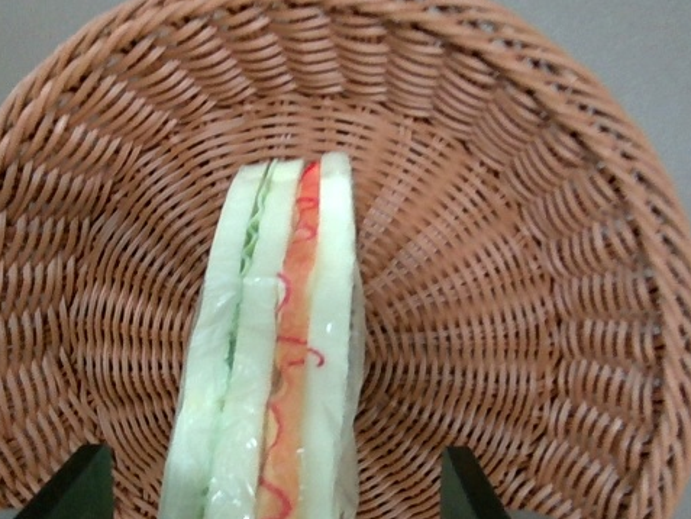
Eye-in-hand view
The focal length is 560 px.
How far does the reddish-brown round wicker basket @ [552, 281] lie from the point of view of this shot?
~24.3 cm

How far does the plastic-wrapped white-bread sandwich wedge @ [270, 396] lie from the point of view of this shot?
~15.6 cm

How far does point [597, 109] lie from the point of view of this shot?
~18.9 cm

